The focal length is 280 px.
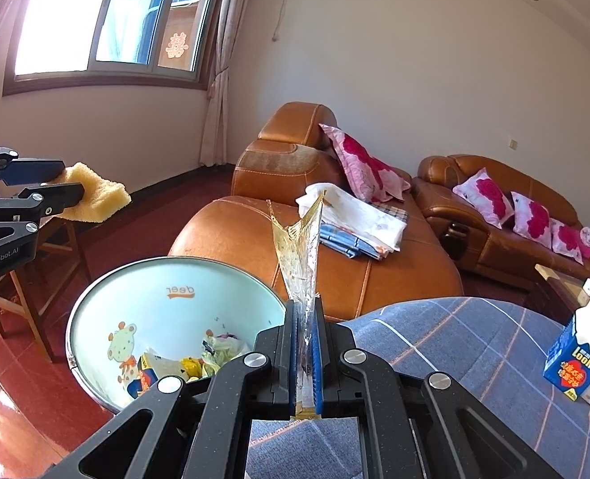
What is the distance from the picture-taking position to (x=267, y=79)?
2.320 m

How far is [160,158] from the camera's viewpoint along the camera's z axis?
191.2 centimetres

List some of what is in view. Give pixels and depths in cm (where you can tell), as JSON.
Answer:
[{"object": "orange leather sofa", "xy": [389, 283], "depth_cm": 79.1}, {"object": "bin", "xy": [133, 283], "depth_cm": 28.5}, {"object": "blue checked cloth", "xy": [459, 346], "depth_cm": 24.1}, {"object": "blue milk carton", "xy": [579, 359]}, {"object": "sponge", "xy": [96, 197], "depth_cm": 15.1}, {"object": "clear plastic wrapper", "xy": [300, 247]}]

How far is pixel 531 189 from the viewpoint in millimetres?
1844

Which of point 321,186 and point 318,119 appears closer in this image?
point 321,186

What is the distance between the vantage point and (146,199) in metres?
1.886

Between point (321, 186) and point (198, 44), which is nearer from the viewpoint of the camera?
point (321, 186)

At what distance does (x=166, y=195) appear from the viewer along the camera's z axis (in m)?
2.050

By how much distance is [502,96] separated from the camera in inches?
73.04

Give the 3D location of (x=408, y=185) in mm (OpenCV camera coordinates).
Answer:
(890, -422, 2005)

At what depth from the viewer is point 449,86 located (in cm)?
198.7

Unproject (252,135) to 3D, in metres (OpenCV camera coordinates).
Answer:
(-0.424, -1.022, 2.562)

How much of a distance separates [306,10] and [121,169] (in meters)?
2.187

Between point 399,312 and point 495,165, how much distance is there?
2.506 meters

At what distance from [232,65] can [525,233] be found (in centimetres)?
307.4

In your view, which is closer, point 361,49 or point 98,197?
point 98,197

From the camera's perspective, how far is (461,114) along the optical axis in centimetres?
205.7

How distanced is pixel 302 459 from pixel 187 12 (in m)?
2.762
